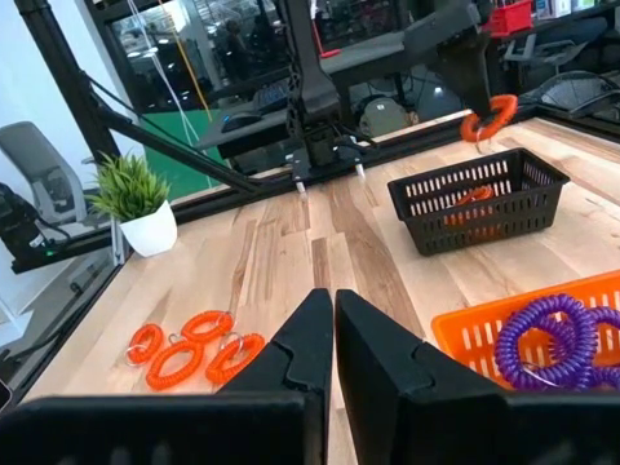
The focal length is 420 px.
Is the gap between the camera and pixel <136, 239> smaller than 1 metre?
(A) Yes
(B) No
A
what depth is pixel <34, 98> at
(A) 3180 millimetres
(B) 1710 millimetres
A
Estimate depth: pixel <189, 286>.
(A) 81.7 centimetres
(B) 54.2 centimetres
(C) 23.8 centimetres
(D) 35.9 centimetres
B
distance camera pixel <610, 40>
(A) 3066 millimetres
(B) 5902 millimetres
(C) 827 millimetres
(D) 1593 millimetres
A
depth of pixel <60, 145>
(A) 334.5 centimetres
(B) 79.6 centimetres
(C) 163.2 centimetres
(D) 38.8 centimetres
A
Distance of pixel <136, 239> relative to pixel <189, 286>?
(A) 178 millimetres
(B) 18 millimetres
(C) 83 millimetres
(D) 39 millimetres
A
